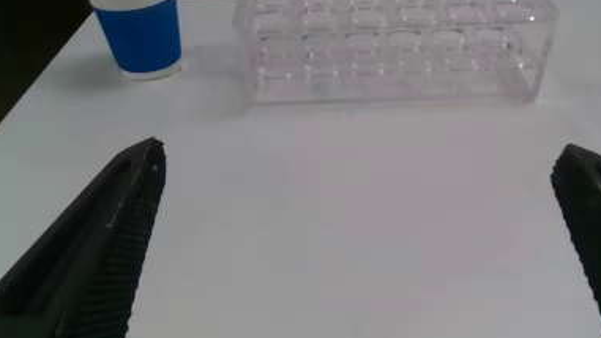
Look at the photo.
Of the spot at pixel (x=488, y=196) and the spot at pixel (x=27, y=30), which has the smaller depth? Answer: the spot at pixel (x=488, y=196)
Can you tell how far the spot at pixel (x=373, y=123) is from the camera? Answer: 39.2 cm
The spot at pixel (x=234, y=193) and the spot at pixel (x=101, y=45): which of them is farther from the lens? Answer: the spot at pixel (x=101, y=45)
Tell me if the spot at pixel (x=70, y=29) is nearer to the camera than 400 cm. Answer: yes
Now find how far the spot at pixel (x=27, y=30) is from the spot at pixel (x=234, y=193). Answer: 255.0 cm
Would you say the spot at pixel (x=276, y=196) sits under 45 cm away from the camera? Answer: yes
